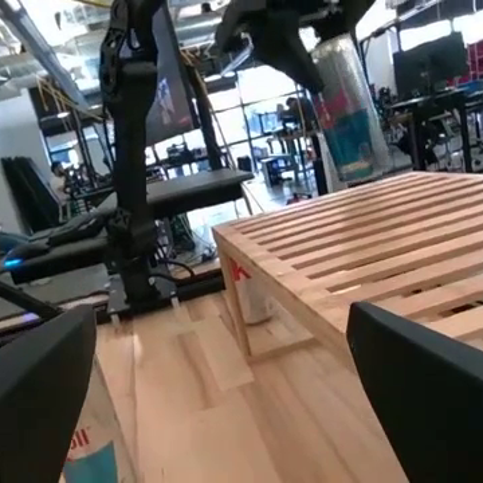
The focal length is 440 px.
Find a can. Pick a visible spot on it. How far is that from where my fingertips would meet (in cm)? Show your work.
Where the fingertips would meet: pixel (228, 318), depth ≈ 10.9 cm
Can: pixel (338, 114), depth ≈ 41.9 cm
Forward = object depth - fingertip depth = 41.9 - 10.9 = 31.0 cm
Right of the fingertips ≈ 13.7 cm
Down from the fingertips ≈ -14.4 cm
Distance = √(forward² + right² + down²) = √(31.0² + 13.7² + (-14.4)²) = 36.8 cm
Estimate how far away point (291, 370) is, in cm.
47.9
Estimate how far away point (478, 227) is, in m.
0.28
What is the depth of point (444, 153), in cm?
456.7
